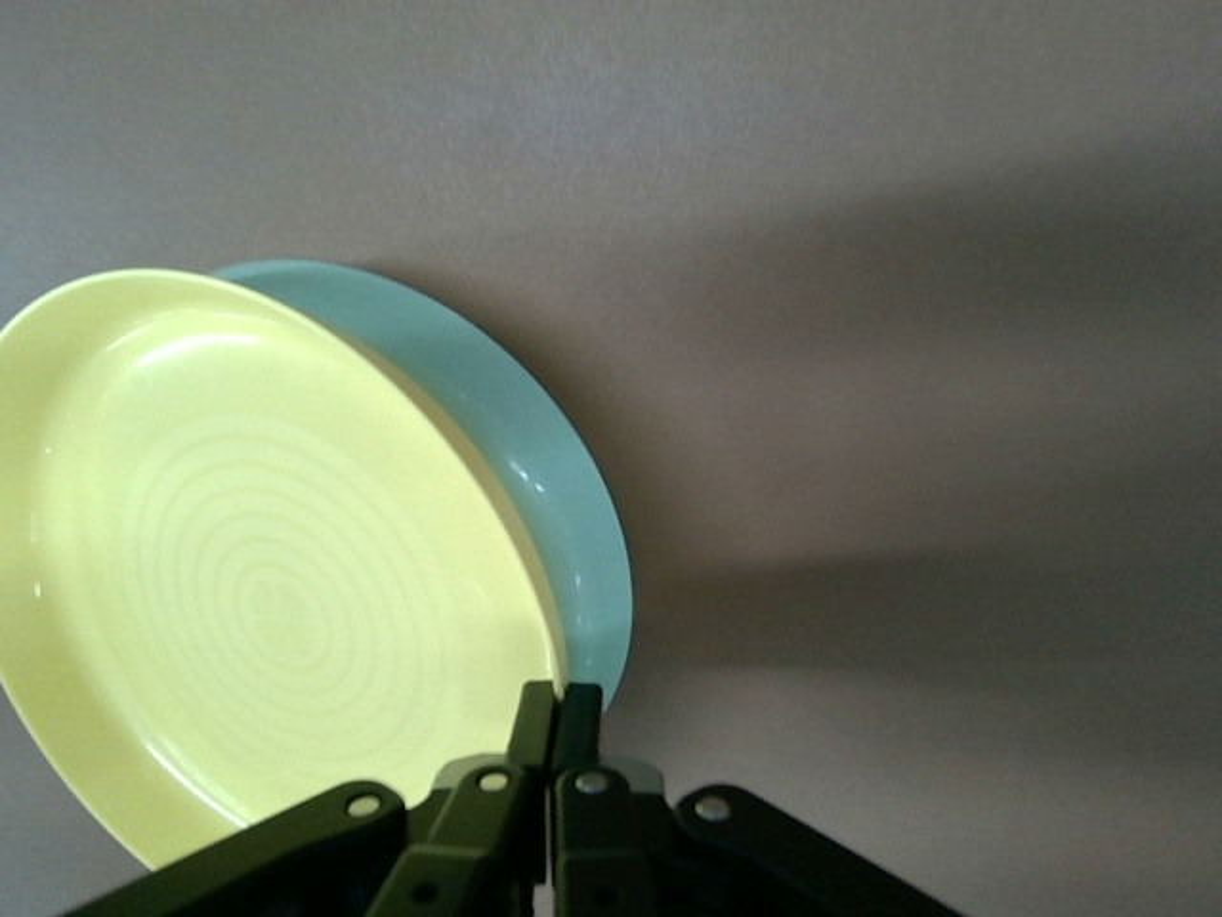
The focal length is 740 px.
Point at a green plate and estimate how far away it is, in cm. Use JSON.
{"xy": [554, 469], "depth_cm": 19.1}
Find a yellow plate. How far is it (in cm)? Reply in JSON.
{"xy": [251, 574], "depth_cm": 21.3}
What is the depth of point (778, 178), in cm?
15.9
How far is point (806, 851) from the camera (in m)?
0.10
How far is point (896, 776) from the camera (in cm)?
20.7
